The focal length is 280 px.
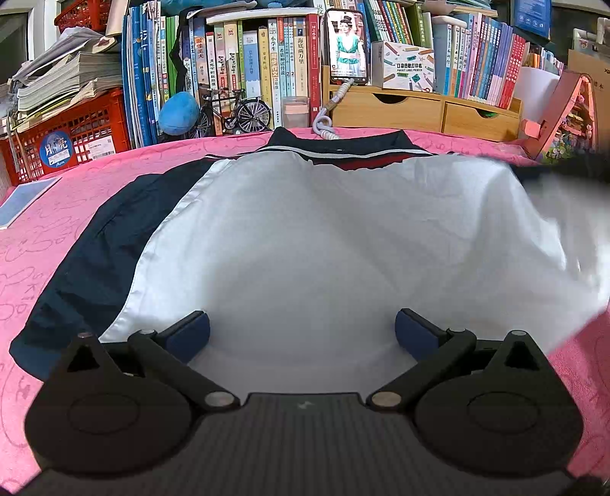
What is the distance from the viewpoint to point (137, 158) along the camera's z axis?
0.40 meters

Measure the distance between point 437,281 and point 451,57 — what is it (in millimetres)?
542

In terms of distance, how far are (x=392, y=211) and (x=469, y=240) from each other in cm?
6.1

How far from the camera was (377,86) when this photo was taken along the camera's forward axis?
0.46 metres

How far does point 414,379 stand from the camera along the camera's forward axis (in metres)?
0.07

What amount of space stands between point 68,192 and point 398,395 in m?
0.49

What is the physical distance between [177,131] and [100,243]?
316 millimetres

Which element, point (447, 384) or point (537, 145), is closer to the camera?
point (447, 384)

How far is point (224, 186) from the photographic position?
0.19 meters

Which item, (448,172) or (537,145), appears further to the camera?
(537,145)

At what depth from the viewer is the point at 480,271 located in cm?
16.0

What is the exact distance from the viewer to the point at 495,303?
0.14 m

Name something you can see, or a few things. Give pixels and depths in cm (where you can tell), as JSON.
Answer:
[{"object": "pink cloth", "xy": [57, 213]}, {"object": "phone", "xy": [348, 45], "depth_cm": 42.5}, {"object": "wooden drawer box", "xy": [419, 111], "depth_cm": 47.3}, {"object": "red crate", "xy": [69, 134]}, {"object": "small model bicycle", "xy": [233, 113], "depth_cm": 46.9}, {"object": "white shirt", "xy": [324, 236]}]

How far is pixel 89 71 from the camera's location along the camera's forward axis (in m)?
0.30

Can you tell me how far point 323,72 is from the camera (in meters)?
0.43

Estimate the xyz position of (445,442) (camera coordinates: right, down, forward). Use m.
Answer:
(0.028, 0.038, 0.042)

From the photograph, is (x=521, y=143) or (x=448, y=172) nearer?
(x=448, y=172)

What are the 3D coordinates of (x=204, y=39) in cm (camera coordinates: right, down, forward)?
(-17.5, -36.6, 38.0)
